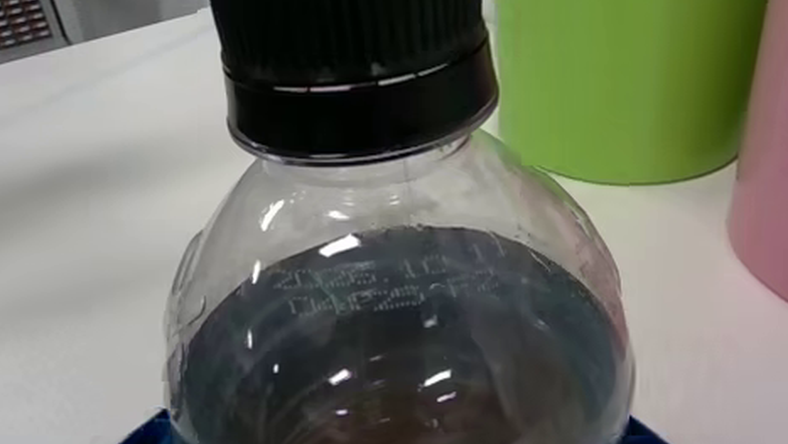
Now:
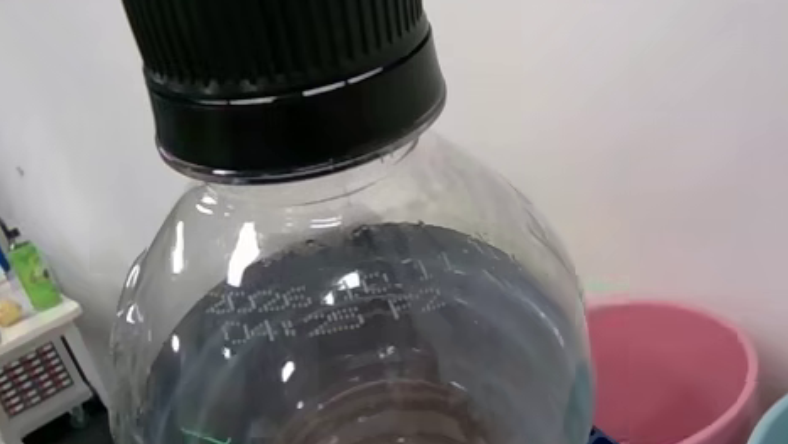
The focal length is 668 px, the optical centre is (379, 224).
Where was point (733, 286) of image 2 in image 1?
out of view
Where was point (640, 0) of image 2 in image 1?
out of view
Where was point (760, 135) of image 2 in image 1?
out of view
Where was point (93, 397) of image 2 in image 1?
hidden
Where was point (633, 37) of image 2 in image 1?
out of view
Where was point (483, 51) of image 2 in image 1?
out of view
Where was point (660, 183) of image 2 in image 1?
out of view
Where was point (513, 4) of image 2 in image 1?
out of view
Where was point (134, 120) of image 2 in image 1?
out of view
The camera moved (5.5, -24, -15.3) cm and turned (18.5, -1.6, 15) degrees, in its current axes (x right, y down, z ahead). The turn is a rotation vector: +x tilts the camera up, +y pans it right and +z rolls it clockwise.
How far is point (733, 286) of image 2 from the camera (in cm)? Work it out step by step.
Same point in image 1: out of view, so can't triangulate
Depth ~ 40.4 cm
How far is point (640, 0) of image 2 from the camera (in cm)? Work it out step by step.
Same point in image 1: out of view, so can't triangulate
Depth ~ 37.1 cm
